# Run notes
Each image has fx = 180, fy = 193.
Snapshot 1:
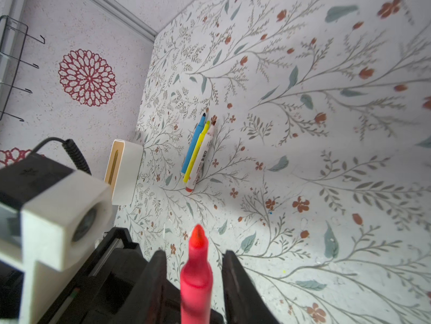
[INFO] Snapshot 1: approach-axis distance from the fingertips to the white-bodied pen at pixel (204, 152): 23.6 centimeters
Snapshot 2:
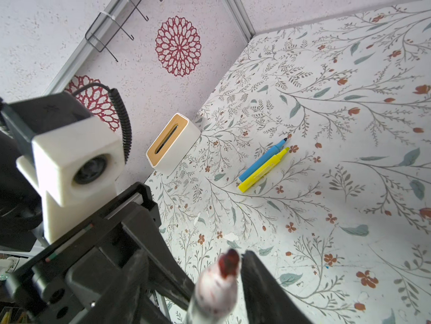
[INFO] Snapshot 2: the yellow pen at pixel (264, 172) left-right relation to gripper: Right
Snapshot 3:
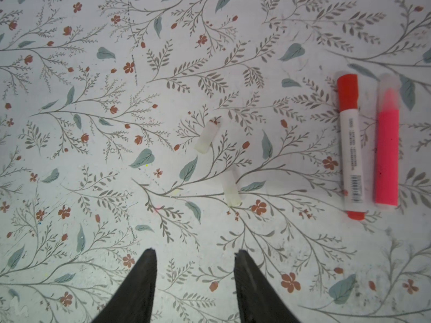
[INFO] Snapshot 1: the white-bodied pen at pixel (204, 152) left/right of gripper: Right
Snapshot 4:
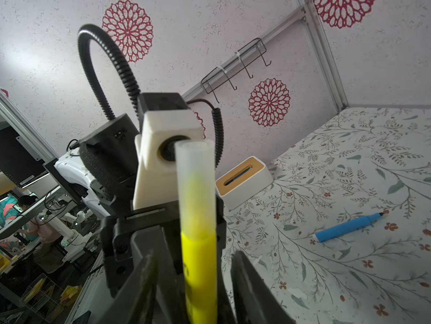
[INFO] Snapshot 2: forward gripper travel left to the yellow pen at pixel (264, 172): 23.8 centimeters
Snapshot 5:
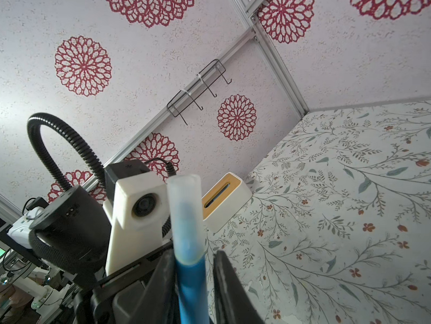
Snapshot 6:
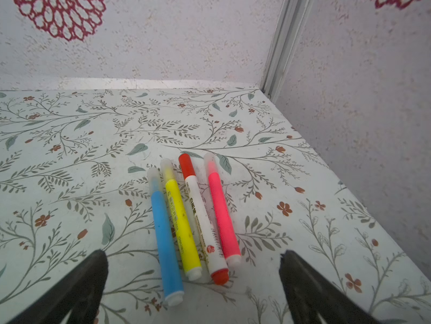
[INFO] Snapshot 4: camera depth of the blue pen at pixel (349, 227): 34.2 centimeters
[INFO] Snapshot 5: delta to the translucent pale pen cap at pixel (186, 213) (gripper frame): 0.3 centimeters to the left, then 3.1 centimeters up, then 0.1 centimeters back
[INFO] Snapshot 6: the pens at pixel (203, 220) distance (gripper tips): 8.6 centimeters
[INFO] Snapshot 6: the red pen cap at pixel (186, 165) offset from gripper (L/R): 0.8 centimeters to the left
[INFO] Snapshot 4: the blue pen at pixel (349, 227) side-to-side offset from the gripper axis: 29.7 centimeters to the right
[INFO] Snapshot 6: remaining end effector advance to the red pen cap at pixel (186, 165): 14.1 centimeters
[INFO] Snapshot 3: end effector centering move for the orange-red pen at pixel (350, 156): 16.9 centimeters to the right, then 0.0 centimeters up
